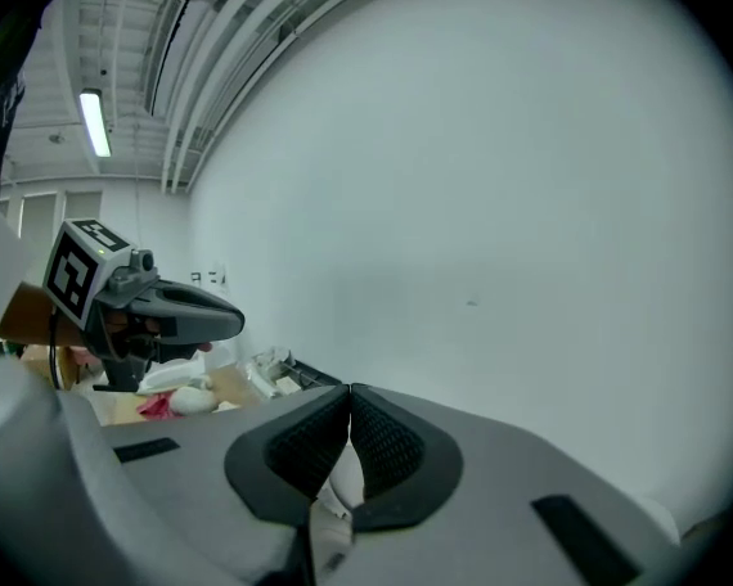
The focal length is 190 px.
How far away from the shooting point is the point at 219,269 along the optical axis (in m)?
1.432

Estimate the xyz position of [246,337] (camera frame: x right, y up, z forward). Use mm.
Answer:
(-842, -321, 1205)

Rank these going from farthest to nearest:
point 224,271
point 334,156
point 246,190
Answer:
point 224,271 > point 246,190 > point 334,156

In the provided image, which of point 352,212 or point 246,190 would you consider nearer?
point 352,212

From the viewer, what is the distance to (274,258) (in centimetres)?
88.9

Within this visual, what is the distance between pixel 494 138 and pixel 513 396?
638 mm

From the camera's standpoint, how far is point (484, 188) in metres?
0.391

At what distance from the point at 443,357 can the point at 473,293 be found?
0.615 feet

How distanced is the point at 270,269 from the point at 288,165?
0.526 m

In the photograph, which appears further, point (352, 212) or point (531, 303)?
point (352, 212)

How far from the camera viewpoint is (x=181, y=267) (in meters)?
2.448

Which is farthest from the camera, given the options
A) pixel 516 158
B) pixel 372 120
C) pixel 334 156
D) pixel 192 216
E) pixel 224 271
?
pixel 192 216

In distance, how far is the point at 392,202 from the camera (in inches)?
20.63

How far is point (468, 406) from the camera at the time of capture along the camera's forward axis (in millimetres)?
457

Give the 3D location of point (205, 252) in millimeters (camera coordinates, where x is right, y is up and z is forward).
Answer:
(-1813, 447, 1741)

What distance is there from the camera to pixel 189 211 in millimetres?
2441

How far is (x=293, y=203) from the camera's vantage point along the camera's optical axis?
767 millimetres

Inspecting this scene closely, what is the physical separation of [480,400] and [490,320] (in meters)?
0.217

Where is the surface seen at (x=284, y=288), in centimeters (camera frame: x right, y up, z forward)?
(-38.3, 1.9, 86.1)

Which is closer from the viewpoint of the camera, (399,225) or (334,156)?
(399,225)

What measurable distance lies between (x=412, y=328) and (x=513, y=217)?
1.239 ft

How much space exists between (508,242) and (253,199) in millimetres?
1246

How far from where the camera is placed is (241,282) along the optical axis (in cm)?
116.0
